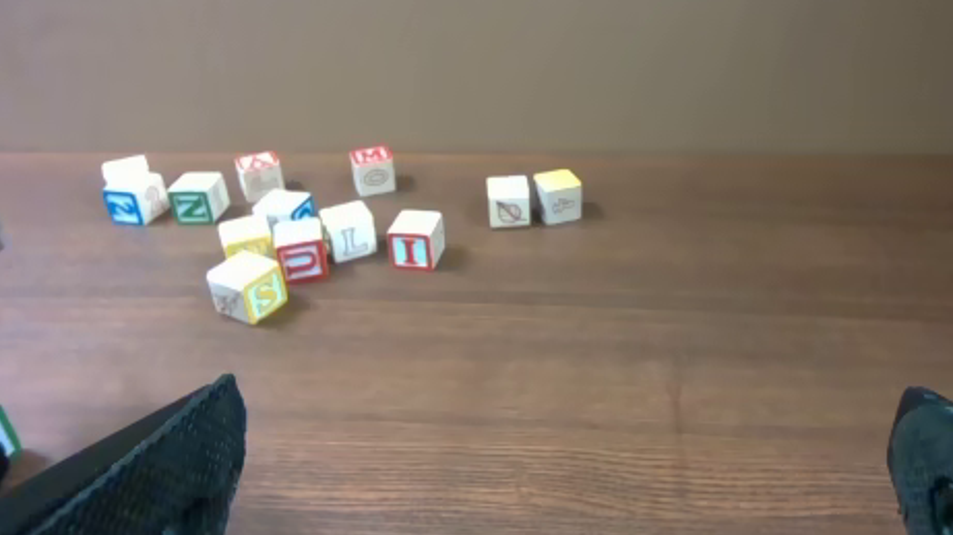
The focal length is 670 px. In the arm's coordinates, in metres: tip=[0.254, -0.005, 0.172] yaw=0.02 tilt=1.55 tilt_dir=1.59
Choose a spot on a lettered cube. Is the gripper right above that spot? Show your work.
Lettered cube: pixel (247, 281)
Going straight down, the gripper lands: below the picture
Offset right in the picture: about -0.188 m
Offset up in the picture: about 0.256 m
Picture right, in the arm's axes = (cos(yaw), sin(yaw)) = (cos(0.02), sin(0.02)) = (1.000, 0.020)
Picture up, in the arm's axes = (-sin(yaw), cos(yaw)) = (-0.020, 1.000)
Move = offset right * picture right + offset up * picture up = -0.188 * (1.000, 0.020) + 0.256 * (-0.020, 1.000) = (-0.193, 0.252) m
Goal = tip + move = (0.254, -0.005) + (-0.193, 0.252) = (0.061, 0.247) m
Length of the move = sqrt((-0.193)^2 + 0.252^2) = 0.317 m
Lined up (within 0.02 m)? 0.317 >= 0.02, so no
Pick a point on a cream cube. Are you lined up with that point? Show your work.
Cream cube: pixel (348, 217)
Going straight down, the gripper lands: below the picture
Offset right in the picture: about -0.150 m
Offset up in the picture: about 0.331 m
Picture right, in the arm's axes = (cos(yaw), sin(yaw)) = (cos(0.02), sin(0.02)) = (1.000, 0.020)
Picture up, in the arm's axes = (-sin(yaw), cos(yaw)) = (-0.020, 1.000)
Move = offset right * picture right + offset up * picture up = -0.150 * (1.000, 0.020) + 0.331 * (-0.020, 1.000) = (-0.157, 0.328) m
Goal = tip + move = (0.254, -0.005) + (-0.157, 0.328) = (0.097, 0.323) m
Length of the move = sqrt((-0.157)^2 + 0.328^2) = 0.364 m
Lined up (within 0.02 m)? 0.364 >= 0.02, so no
